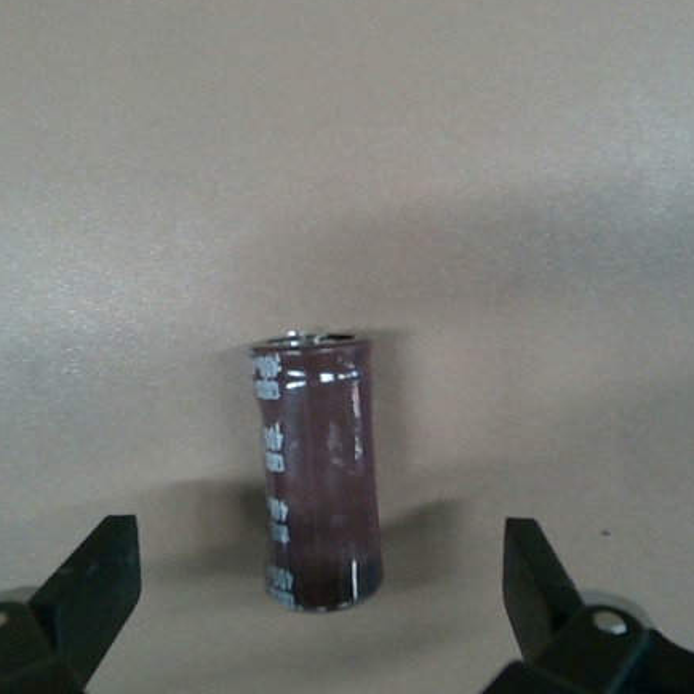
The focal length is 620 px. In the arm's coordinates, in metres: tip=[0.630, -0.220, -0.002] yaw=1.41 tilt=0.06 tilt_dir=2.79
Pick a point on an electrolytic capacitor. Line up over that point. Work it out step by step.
Electrolytic capacitor: at (315, 474)
Going straight down, the gripper lands at: (321, 551)
Error right in the image ≈ 0.001 m
Error up in the image ≈ 0.027 m
Image right, in the arm's axes = (cos(yaw), sin(yaw)) = (cos(1.41), sin(1.41)) = (0.160, 0.987)
Image up, in the arm's axes = (-sin(yaw), cos(yaw)) = (-0.987, 0.160)
Move = error right × image right + error up × image up = 0.001 × (0.160, 0.987) + 0.027 × (-0.987, 0.160) = (-0.026, 0.005) m
New position = tip + move = (0.630, -0.220) + (-0.026, 0.005) = (0.604, -0.215) m
Distance to move = √((-0.026)² + 0.005²) = 0.026 m
Lined up before moving (within 0.02 m)? 0.026 ≥ 0.02, so no
